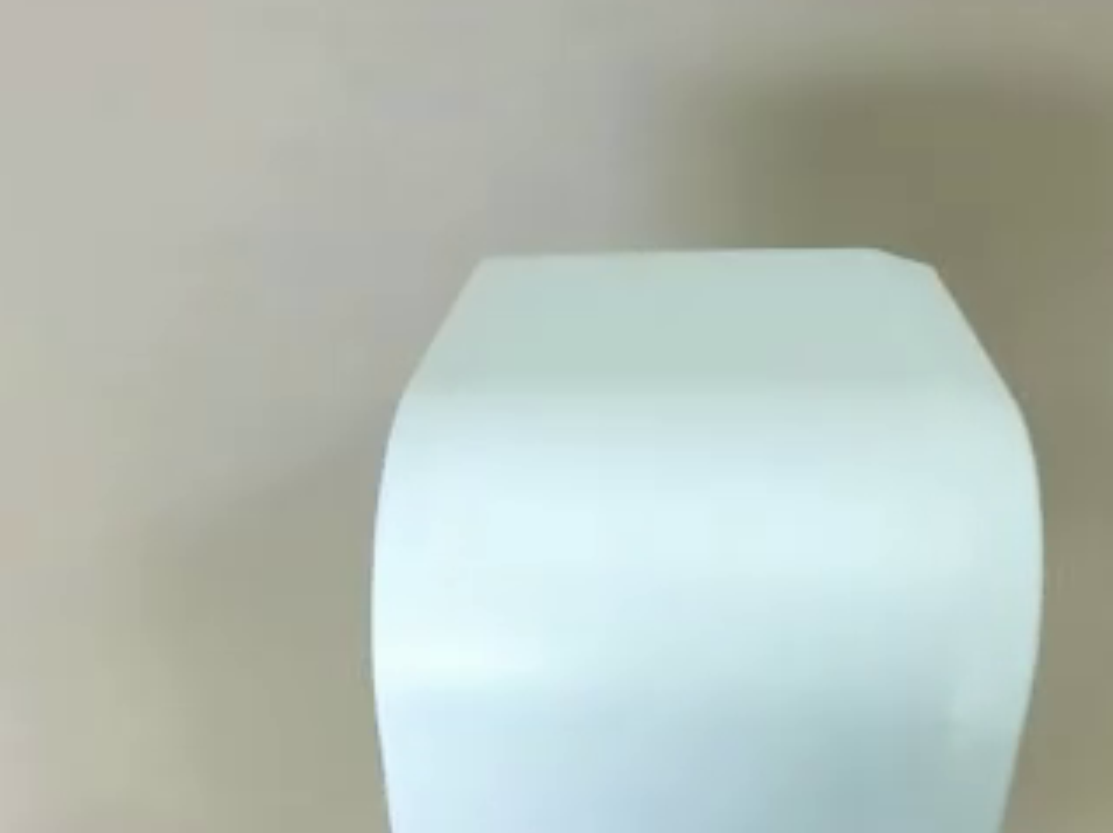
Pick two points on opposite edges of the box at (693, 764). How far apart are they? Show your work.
True span ≈ 4.8 cm
Edges: (383, 764), (1013, 764)
Span in the image = 1013 − 383 = 630 px
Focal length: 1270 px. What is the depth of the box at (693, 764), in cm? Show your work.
Distance from the camera = focal length × true span ÷ span in the image = 1270 × 4.8 ÷ 630 = 9.7 cm
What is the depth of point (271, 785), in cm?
29.1
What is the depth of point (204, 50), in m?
0.221
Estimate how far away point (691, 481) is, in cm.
8.9
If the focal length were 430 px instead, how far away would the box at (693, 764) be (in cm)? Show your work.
Distance from the camera = focal length × true span ÷ span in the image = 430 × 4.8 ÷ 630 = 3.3 cm
